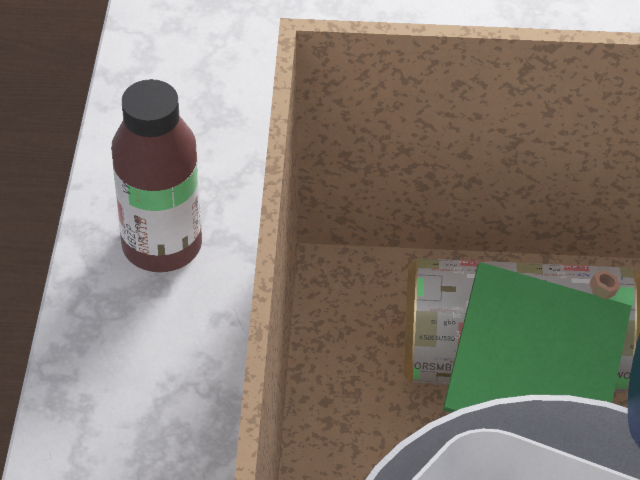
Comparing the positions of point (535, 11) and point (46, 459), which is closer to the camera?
point (46, 459)

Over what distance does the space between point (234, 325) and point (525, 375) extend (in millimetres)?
185

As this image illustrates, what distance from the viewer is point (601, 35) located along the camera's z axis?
1.097 m

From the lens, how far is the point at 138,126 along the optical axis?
113.8 cm

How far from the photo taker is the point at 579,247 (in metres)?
1.215

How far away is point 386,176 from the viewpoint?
117.9cm

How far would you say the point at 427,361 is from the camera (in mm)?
1122

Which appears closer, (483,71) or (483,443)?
(483,443)

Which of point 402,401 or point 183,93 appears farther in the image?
point 183,93

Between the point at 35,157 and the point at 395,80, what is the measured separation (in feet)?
3.924

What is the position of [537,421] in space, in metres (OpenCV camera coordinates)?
(0.103, 0.086, 1.027)

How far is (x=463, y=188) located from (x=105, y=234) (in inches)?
8.18

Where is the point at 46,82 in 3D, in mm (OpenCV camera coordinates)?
(-294, -170, 2341)

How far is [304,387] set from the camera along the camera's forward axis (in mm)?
1162

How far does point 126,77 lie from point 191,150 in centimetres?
16.6

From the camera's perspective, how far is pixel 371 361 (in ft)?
3.848

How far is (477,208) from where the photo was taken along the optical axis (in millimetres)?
1195
